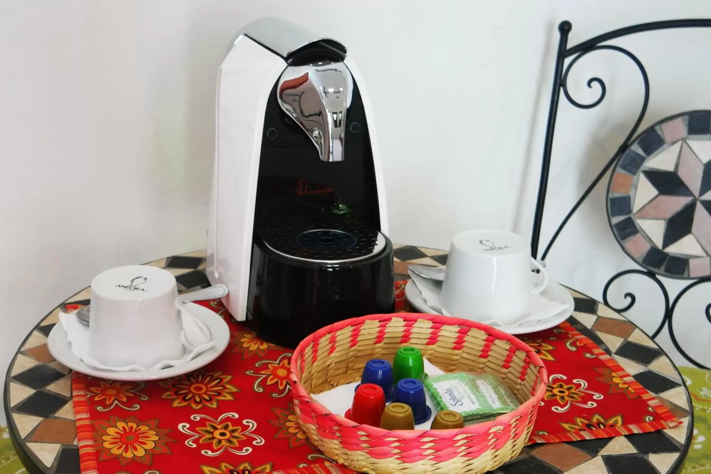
In camera coordinates, the metal spoon @ 184,299 has a depth of 0.883 meters.
From the white espresso cup @ 137,317 to pixel 491,288 it is 0.310 meters.
Between the machine drip tray and pixel 710,388, the nearer to the camera turns out to be the machine drip tray.
The white espresso cup @ 137,317 lies at roughly 0.831 meters from the camera.
